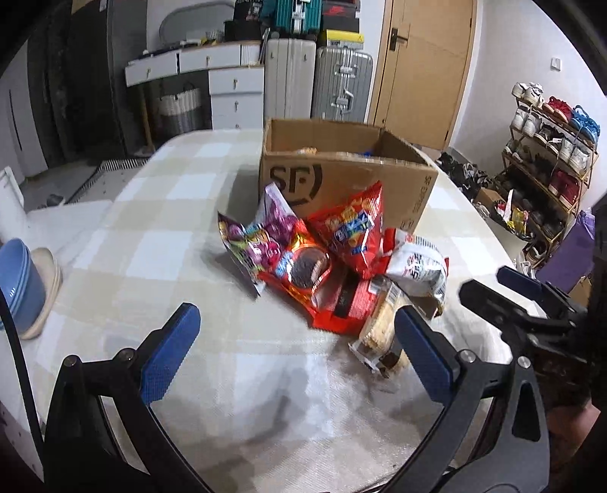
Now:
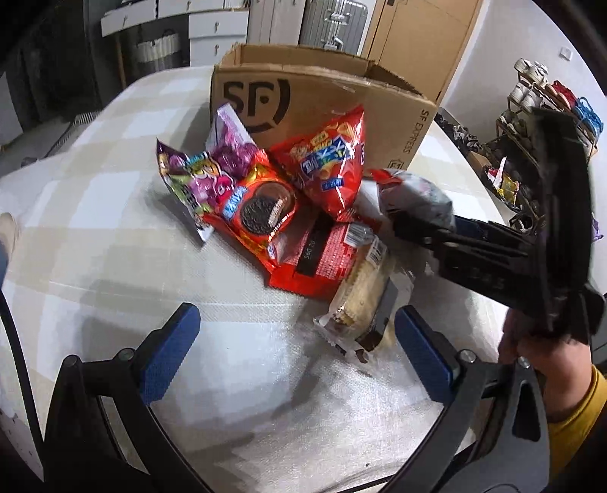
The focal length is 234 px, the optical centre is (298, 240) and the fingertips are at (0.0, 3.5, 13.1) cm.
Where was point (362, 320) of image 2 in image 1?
[384, 344]
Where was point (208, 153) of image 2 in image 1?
[261, 224]
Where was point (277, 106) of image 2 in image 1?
[313, 185]
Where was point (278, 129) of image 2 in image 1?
[313, 202]
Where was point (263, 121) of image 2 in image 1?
[301, 197]
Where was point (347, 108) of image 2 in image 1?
[366, 183]
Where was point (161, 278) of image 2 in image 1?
[221, 322]
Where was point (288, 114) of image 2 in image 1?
[321, 190]
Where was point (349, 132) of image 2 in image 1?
[370, 206]
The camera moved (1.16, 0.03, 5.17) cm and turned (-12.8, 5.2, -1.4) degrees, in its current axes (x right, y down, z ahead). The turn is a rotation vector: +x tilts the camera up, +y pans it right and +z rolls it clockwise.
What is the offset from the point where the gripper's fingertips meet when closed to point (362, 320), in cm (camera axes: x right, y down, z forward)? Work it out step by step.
In image 1: (384, 344)
Lens distortion: too large to triangulate
Depth ≈ 12.2 cm
Right of the camera ≈ 3.6 cm
Down from the camera ≈ 4.5 cm
Offset = (right, down, depth) - fingertips = (3.6, 4.5, 12.2) - (0.0, 3.5, 13.1) = (3.6, 1.0, -0.9) cm
Between the fingers? maybe
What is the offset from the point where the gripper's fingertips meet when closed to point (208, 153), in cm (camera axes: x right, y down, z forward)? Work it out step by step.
In image 1: (261, 224)
Lens distortion: too large to triangulate
Depth ≈ 17.5 cm
Right of the camera ≈ -7.5 cm
Down from the camera ≈ -7.3 cm
Offset = (right, down, depth) - fingertips = (-7.5, -7.3, 17.5) - (0.0, 3.5, 13.1) = (-7.5, -10.8, 4.4) cm
Between the fingers? no
